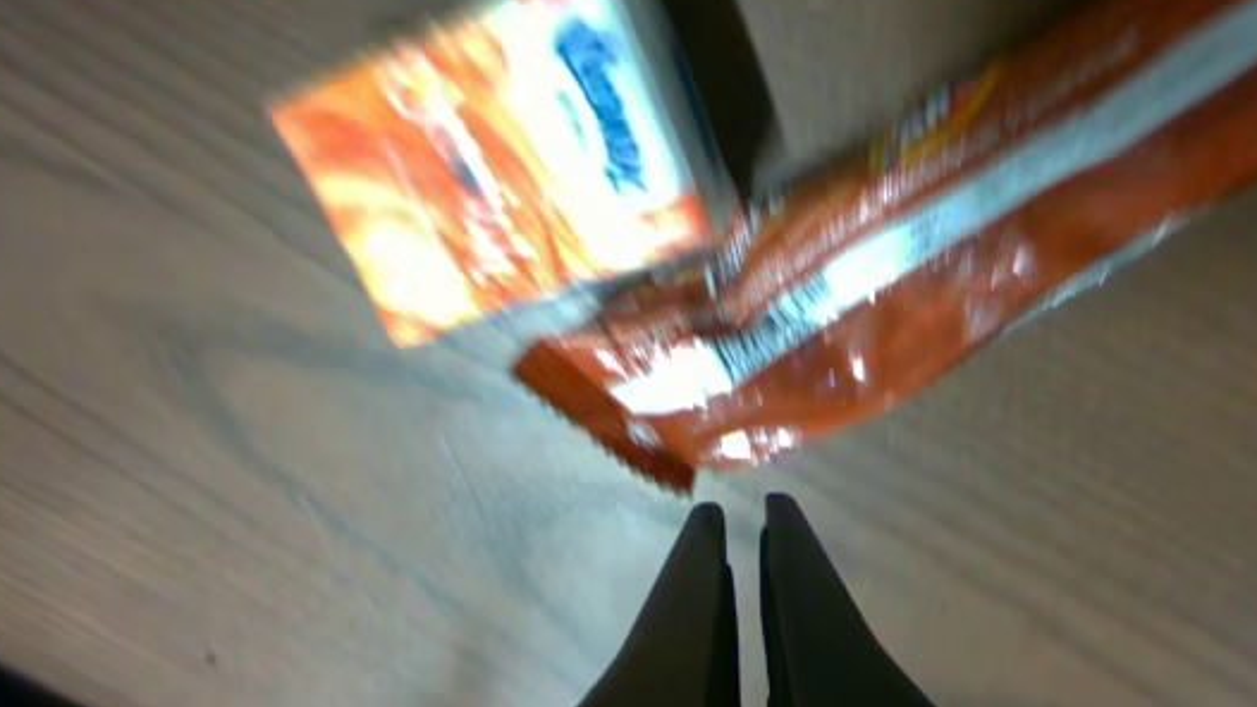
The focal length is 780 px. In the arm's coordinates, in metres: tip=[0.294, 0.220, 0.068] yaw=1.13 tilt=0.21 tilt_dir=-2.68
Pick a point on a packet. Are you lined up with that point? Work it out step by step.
Packet: pixel (1217, 68)
Going straight down, the gripper lands at: (782, 345)
Offset right in the picture ~ 0.072 m
Offset up in the picture ~ 0.057 m
Picture right, in the arm's axes = (cos(yaw), sin(yaw)) = (cos(1.13), sin(1.13)) = (0.427, 0.904)
Picture up, in the arm's axes = (-sin(yaw), cos(yaw)) = (-0.904, 0.427)
Move = offset right * picture right + offset up * picture up = 0.072 * (0.427, 0.904) + 0.057 * (-0.904, 0.427) = (-0.021, 0.089) m
Target = tip + move = (0.294, 0.220) + (-0.021, 0.089) = (0.273, 0.309) m
Length of the move = sqrt((-0.021)**2 + 0.089**2) = 0.091 m
Lined up (within 0.02 m)? 0.091 >= 0.02, so no
